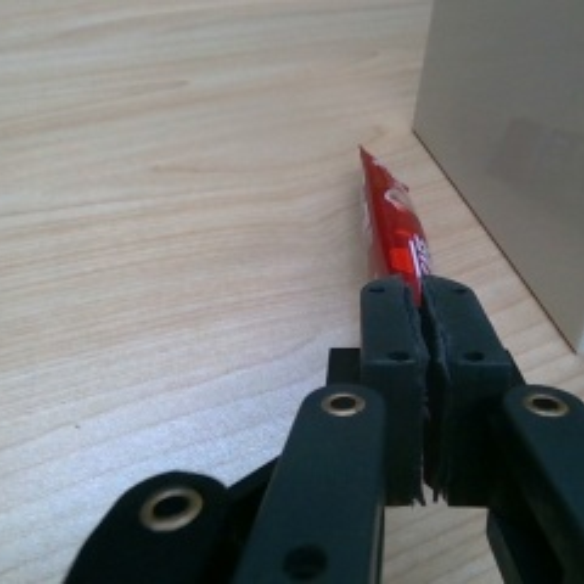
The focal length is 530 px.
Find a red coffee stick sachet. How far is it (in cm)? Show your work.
Location: (392, 225)
Opposite edges: (365, 230), (419, 224)
Apparent span = sqrt((419 - 365)**2 + (230 - 224)**2) = 54 px
True span ~ 1.7 cm
Depth = focal length * true span / apparent span = 530 * 1.7 / 54 = 16.7 cm
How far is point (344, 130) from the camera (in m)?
0.232
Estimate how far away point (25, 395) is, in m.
0.148
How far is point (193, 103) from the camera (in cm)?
23.5
